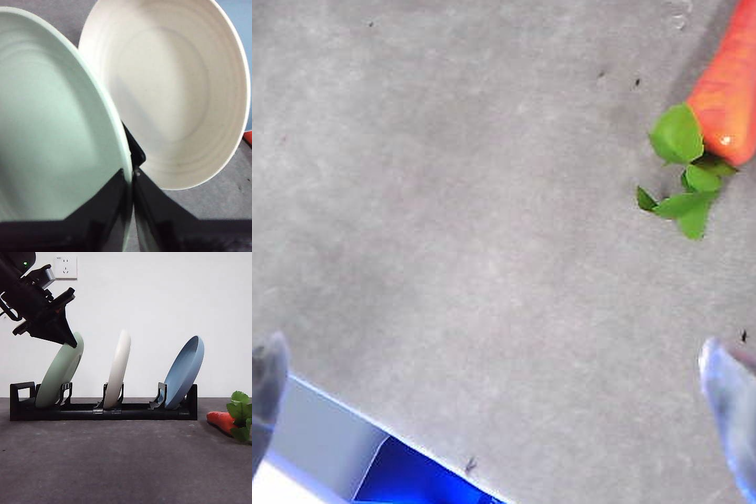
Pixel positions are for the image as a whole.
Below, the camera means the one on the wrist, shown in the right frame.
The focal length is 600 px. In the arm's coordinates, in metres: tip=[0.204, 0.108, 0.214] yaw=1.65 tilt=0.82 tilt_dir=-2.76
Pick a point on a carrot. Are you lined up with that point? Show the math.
Carrot: pixel (736, 53)
Where the gripper would land if lowered straight down: (614, 437)
Offset right in the picture ≈ 0.083 m
Offset up in the picture ≈ 0.194 m
Picture right, in the arm's axes = (cos(yaw), sin(yaw)) = (cos(1.65), sin(1.65)) = (-0.079, 0.997)
Picture up, in the arm's axes = (-sin(yaw), cos(yaw)) = (-0.997, -0.079)
Move = offset right · picture right + offset up · picture up = 0.083 · (-0.079, 0.997) + 0.194 · (-0.997, -0.079) = (-0.200, 0.067) m
Target = tip + move = (0.204, 0.108) + (-0.200, 0.067) = (0.004, 0.175) m
Length of the move = √((-0.200)² + 0.067²) = 0.211 m
Lined up (within 0.02 m)? 0.211 ≥ 0.02, so no
